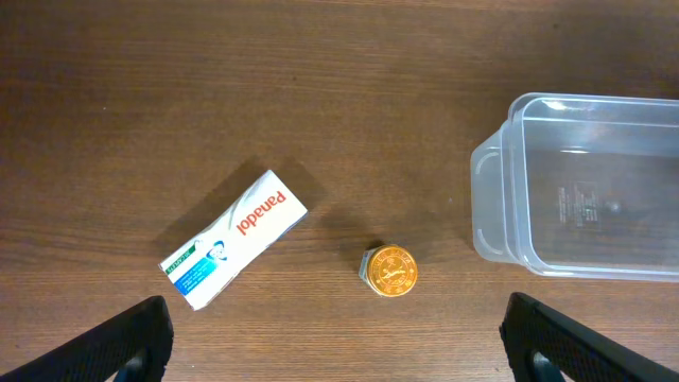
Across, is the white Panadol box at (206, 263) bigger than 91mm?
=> No
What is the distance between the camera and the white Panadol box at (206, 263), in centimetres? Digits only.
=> 27.8
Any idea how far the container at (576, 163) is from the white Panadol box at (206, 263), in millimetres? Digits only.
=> 368
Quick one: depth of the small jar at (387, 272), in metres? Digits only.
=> 0.269
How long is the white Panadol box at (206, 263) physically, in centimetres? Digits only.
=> 11.9
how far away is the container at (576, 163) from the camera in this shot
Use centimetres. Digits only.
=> 35.0
